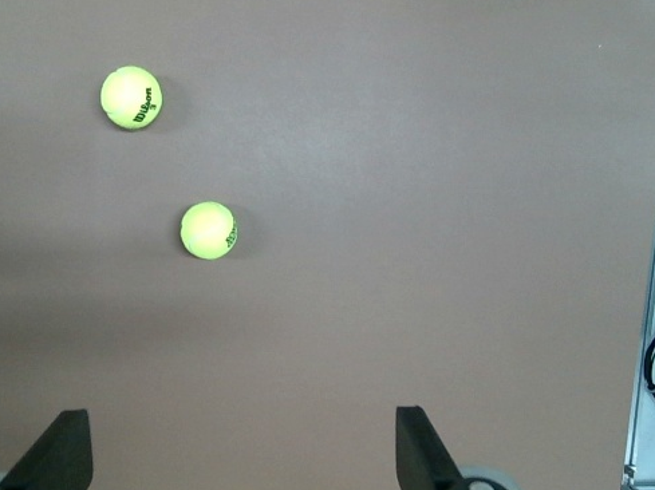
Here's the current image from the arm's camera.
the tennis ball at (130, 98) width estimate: 67mm
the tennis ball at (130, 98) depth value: 568mm
